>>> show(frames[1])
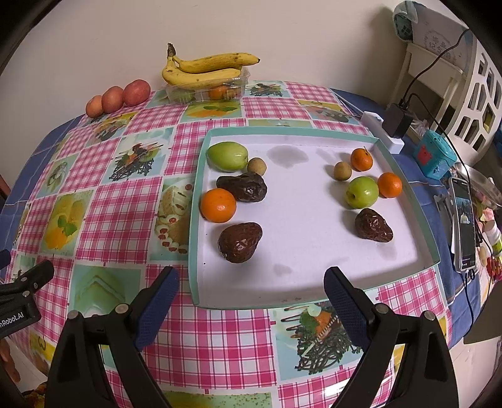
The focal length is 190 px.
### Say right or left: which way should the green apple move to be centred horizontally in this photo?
left

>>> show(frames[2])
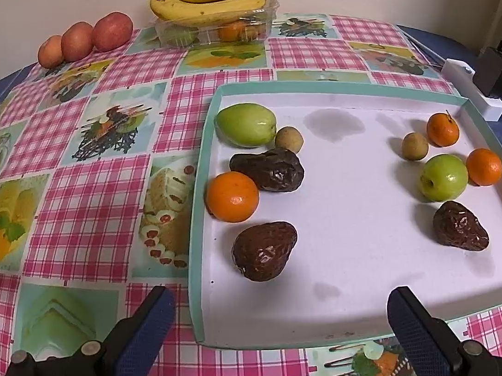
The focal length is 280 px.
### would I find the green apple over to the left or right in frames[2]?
right

